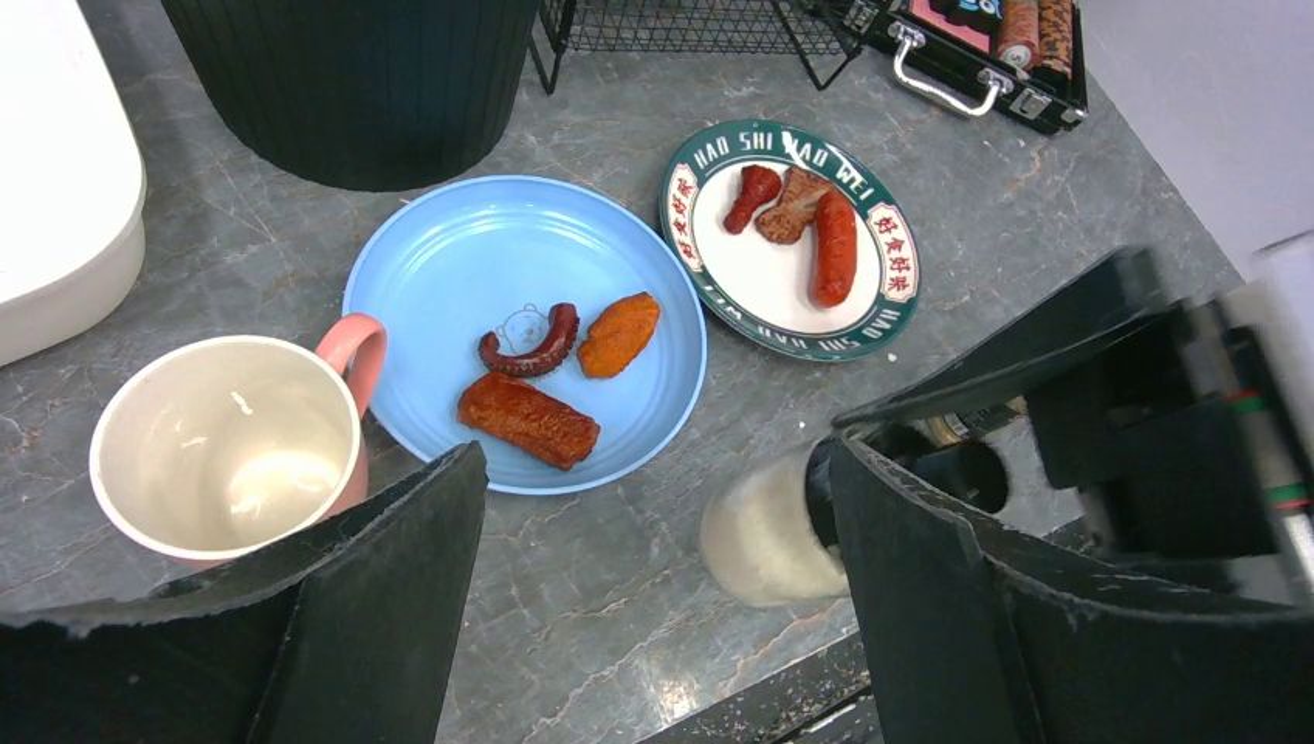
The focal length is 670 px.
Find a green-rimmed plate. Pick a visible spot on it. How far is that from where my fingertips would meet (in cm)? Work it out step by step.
Where the fingertips would meet: pixel (658, 458), depth: about 14.9 cm
Green-rimmed plate: pixel (750, 275), depth: about 46.1 cm
Forward = object depth - fingertip depth = 46.1 - 14.9 = 31.2 cm
Right of the fingertips: about 5.9 cm
Down from the fingertips: about -8.7 cm
Distance = sqrt(forward^2 + right^2 + down^2) = sqrt(31.2^2 + 5.9^2 + (-8.7)^2) = 32.9 cm
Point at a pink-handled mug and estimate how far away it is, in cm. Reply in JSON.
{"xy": [230, 461], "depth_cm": 29.2}
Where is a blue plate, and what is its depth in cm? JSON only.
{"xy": [504, 247], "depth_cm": 40.7}
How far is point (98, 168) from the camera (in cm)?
28.3
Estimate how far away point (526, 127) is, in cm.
46.2
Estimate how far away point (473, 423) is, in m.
0.35
